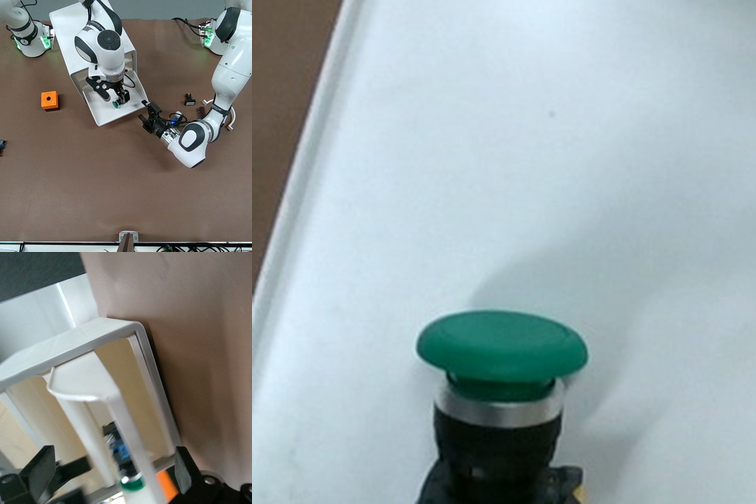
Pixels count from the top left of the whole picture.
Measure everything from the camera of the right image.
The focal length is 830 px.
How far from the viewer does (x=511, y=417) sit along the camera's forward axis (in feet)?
0.61

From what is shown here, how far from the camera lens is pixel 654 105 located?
20.4 centimetres

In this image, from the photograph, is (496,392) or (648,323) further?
(648,323)

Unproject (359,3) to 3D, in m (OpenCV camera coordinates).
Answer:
(-0.035, -0.062, 0.207)

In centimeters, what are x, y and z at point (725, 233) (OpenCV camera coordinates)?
(5.6, -0.5, 20.6)

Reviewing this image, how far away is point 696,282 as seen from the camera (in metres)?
0.21

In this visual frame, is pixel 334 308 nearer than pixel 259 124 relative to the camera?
Yes

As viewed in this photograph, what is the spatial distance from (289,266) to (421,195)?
39mm

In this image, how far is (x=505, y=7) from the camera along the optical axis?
205mm

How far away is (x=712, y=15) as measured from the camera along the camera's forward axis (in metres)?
0.20

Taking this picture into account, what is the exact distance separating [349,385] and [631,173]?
9.2 centimetres

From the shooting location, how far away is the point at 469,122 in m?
0.21

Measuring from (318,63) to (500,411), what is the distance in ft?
0.52

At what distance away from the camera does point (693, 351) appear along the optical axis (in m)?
0.21

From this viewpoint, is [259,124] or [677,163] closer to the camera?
[677,163]

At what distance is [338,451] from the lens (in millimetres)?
227

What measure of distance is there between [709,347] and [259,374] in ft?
0.39
